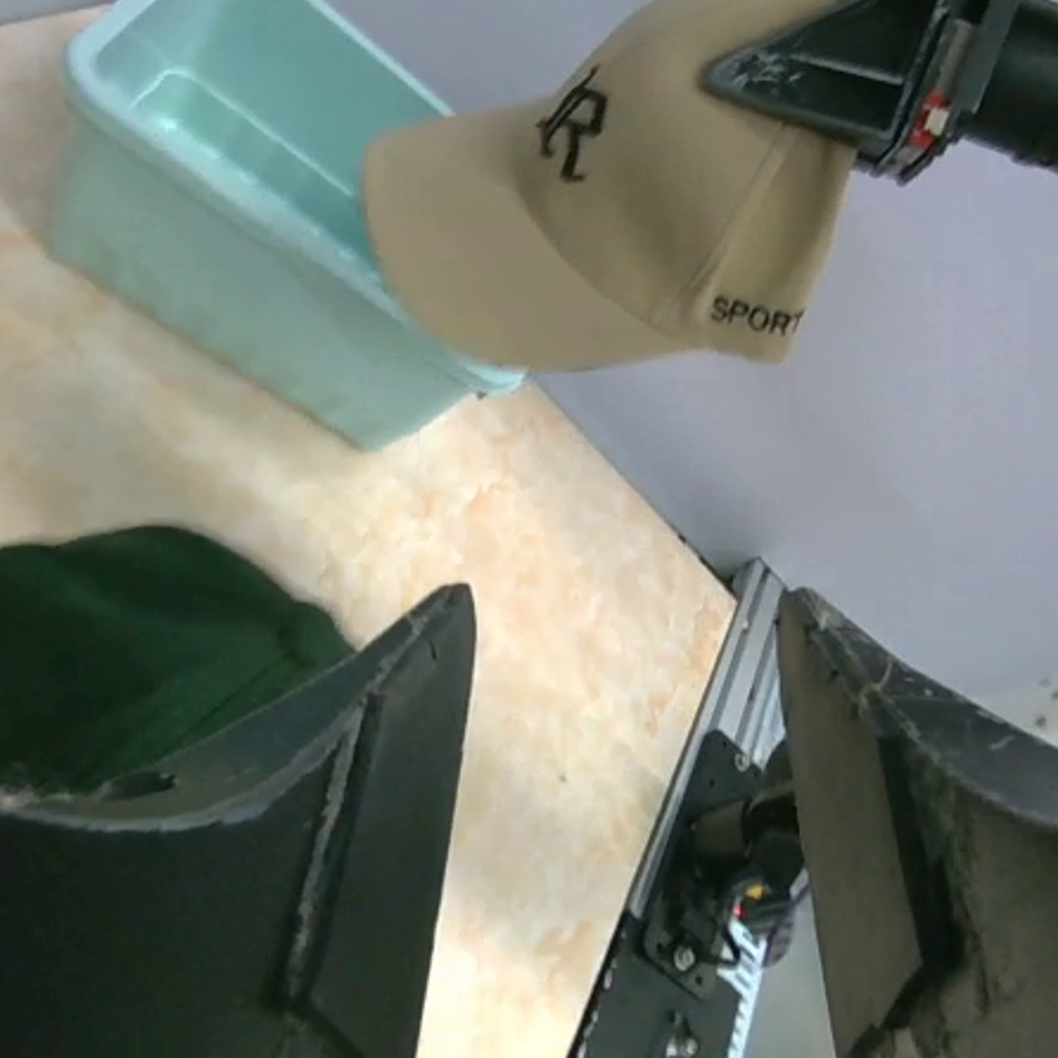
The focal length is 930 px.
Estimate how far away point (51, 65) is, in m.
0.62
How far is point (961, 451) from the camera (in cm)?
79.9
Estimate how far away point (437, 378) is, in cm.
58.6
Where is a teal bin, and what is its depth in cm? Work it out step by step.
Location: (226, 98)
Edges: (188, 338), (410, 75)
Span in the image = √((410 - 188)² + (338 - 75)²) = 344 px
Physical span ≈ 24.1 cm
Depth = focal length × physical span / span in the image = 930 × 24.1 / 344 = 65.2 cm
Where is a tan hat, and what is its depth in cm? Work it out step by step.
Location: (627, 217)
Edges: (363, 180), (851, 161)
Span in the image = √((851 - 363)² + (180 - 161)²) = 488 px
Physical span ≈ 22.1 cm
Depth = focal length × physical span / span in the image = 930 × 22.1 / 488 = 42.1 cm
